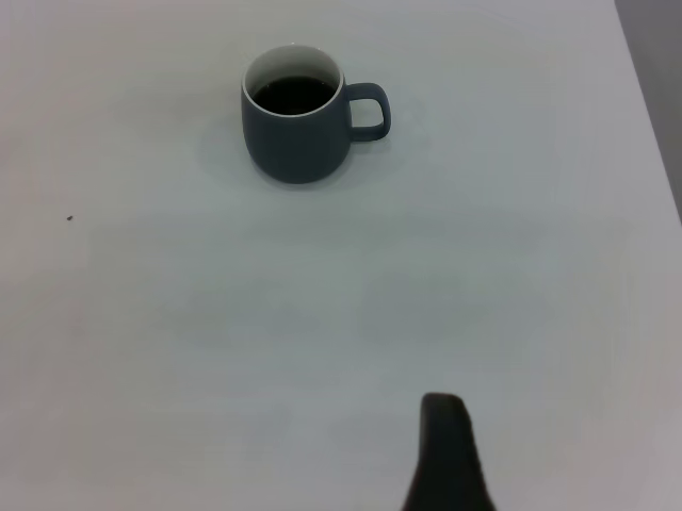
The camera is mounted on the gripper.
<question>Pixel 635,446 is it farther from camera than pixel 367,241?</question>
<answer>No</answer>
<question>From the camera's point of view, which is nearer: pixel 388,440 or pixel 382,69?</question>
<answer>I'd say pixel 388,440.</answer>
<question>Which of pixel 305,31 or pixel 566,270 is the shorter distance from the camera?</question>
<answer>It looks like pixel 566,270 is nearer.</answer>
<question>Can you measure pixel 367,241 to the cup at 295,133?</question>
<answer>About 0.109 meters, straight-line.</answer>
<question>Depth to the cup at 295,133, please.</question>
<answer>Maybe 0.523 meters.</answer>
